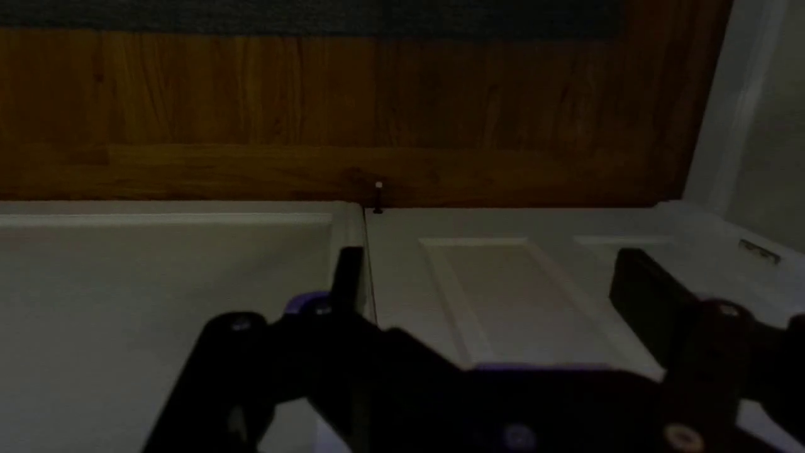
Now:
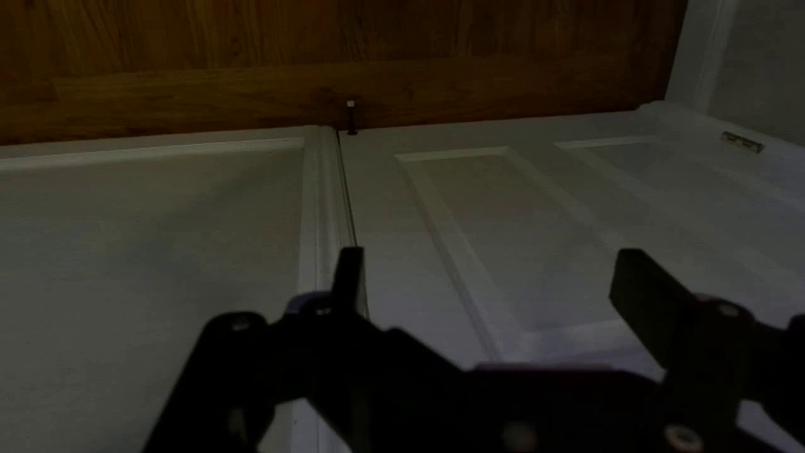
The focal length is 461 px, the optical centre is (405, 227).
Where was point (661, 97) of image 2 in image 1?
[679, 196]
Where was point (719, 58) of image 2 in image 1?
[735, 167]
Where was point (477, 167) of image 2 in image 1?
[497, 258]
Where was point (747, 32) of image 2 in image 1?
[762, 146]
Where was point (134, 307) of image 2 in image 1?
[161, 383]
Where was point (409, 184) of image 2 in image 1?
[431, 271]
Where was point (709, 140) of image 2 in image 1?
[726, 246]
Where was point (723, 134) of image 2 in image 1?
[741, 242]
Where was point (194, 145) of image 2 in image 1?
[228, 214]
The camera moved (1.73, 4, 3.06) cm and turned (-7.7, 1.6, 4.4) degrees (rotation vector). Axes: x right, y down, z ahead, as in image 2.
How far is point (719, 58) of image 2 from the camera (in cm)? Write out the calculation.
Match in image 1: (735, 167)
Lens distortion: small
Corrected for the turn = (735, 167) rotated by (7.7, -1.6, -4.4) degrees = (718, 79)
Disparity in y = 79 - 58 = 21 px
Pixels from centre = 79 - 227 = -148 px
Depth = (focal length * move down - pixels from centre * move ahead) / disparity = (461 * 4 - (-148) * 3.06) / 21 = (1844 - (-452.88)) / 21 = 2296.88 / 21 = 109.4 cm
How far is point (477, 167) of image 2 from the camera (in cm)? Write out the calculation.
Match in image 1: (497, 258)
Lens distortion: small
Corrected for the turn = (497, 258) rotated by (7.7, -1.6, -4.4) degrees = (483, 189)
Disparity in y = 189 - 167 = 22 px
Pixels from centre = 189 - 227 = -38 px
Depth = (focal length * move down - pixels from centre * move ahead) / disparity = (461 * 4 - (-38) * 3.06) / 22 = (1844 - (-116.28)) / 22 = 1960.28 / 22 = 89.1 cm
